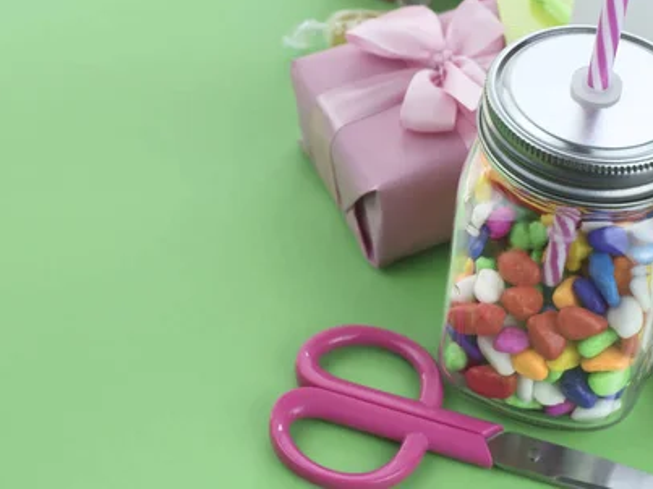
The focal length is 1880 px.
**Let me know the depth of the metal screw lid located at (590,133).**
0.596 m.

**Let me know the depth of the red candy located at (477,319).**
0.647 m.

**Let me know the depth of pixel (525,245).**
0.629 m.

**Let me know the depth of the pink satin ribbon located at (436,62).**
0.723 m.

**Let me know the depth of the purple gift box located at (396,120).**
0.713 m.

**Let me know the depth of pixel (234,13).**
0.834 m.

